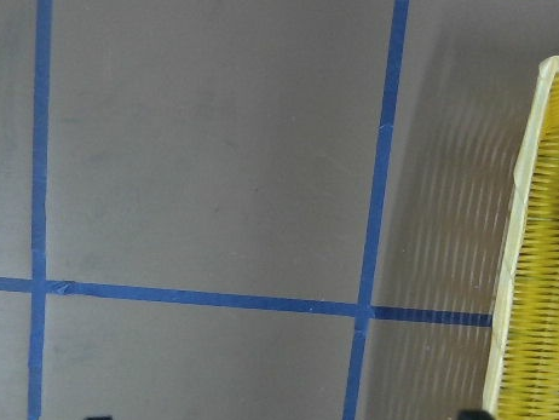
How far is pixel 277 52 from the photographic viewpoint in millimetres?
385

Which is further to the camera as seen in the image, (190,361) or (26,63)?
(190,361)

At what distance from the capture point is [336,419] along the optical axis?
43.4 centimetres

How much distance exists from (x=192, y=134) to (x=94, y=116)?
68mm

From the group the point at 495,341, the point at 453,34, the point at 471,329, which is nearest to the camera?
the point at 495,341

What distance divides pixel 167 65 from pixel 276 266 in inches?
6.29

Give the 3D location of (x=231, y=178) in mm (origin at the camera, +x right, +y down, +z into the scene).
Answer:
(-34, -22, 395)

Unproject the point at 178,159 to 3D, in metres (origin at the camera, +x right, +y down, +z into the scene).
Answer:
(-0.070, -0.035, 0.389)

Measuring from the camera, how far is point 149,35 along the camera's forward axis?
374 mm

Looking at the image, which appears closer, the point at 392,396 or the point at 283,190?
the point at 283,190

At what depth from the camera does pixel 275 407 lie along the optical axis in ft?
1.402

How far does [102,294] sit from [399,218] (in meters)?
0.222

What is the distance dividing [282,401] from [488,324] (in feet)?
0.543

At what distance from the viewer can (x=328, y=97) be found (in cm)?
39.3

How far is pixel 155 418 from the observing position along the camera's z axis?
0.418m

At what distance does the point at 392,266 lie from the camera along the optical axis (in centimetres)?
41.9

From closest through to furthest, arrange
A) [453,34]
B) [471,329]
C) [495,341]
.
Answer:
[495,341], [453,34], [471,329]

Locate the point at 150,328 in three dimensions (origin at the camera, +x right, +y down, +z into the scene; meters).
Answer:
(-0.095, 0.087, 0.407)

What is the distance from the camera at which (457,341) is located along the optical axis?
1.424 ft

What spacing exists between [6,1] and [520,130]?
36.2 centimetres

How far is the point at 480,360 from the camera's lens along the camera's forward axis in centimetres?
43.8

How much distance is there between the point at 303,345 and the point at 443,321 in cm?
10.7

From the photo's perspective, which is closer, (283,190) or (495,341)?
(495,341)
